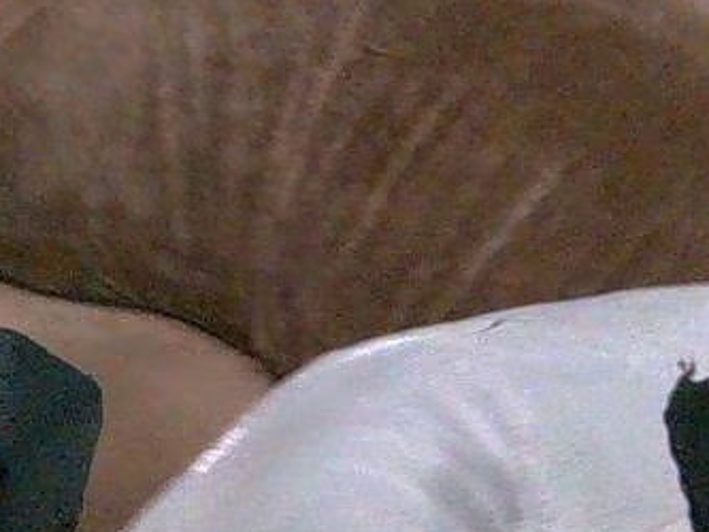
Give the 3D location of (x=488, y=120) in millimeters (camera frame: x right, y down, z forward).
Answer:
(86, -93, 565)

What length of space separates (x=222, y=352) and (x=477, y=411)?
0.587 meters

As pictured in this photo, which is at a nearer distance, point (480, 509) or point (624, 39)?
point (480, 509)

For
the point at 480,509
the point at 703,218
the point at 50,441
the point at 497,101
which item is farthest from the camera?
the point at 497,101

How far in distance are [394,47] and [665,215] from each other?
236mm

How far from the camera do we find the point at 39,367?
8.8cm

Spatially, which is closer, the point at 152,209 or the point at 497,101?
the point at 497,101

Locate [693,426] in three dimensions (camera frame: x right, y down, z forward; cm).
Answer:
(3.9, 1.9, 10.1)

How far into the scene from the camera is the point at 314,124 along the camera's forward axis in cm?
64.3

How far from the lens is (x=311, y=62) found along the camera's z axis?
644mm

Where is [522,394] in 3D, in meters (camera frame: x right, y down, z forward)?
(0.032, 0.025, 0.163)

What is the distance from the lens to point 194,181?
0.681 m

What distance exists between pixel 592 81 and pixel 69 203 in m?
0.410

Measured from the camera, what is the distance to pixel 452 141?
576mm

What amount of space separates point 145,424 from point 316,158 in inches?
9.15

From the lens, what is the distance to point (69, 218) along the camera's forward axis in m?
0.699

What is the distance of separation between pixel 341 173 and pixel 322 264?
0.068 m

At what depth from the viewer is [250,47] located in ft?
2.148

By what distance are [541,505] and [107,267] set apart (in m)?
0.635

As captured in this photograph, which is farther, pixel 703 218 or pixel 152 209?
pixel 152 209

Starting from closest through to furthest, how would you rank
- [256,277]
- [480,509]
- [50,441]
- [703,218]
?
[50,441] → [480,509] → [703,218] → [256,277]

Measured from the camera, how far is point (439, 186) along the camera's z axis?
576 mm

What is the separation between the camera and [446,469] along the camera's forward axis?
0.140 meters
